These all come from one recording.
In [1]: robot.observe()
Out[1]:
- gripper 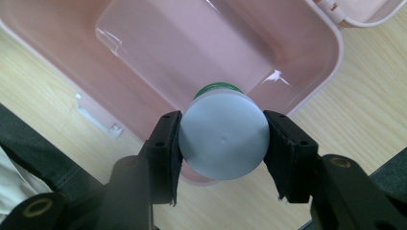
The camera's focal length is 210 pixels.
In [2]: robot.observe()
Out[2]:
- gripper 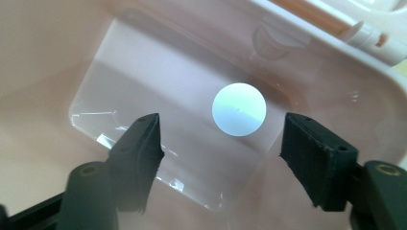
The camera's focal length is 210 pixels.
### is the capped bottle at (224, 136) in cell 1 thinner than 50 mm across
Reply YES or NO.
YES

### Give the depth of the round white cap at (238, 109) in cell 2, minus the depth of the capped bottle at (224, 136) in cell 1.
66 mm

